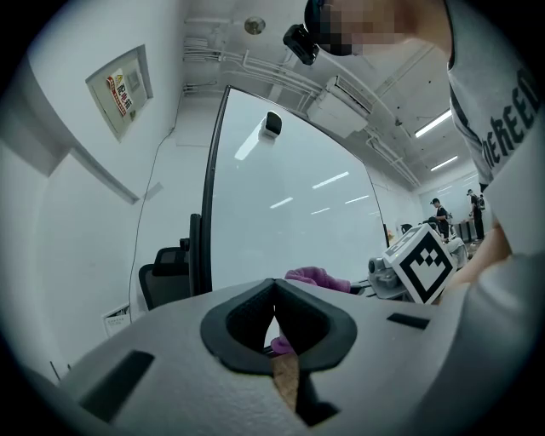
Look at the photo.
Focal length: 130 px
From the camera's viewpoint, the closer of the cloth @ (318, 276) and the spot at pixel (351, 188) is the cloth @ (318, 276).
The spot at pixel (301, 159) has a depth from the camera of 462mm.
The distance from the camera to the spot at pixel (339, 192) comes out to 553mm.
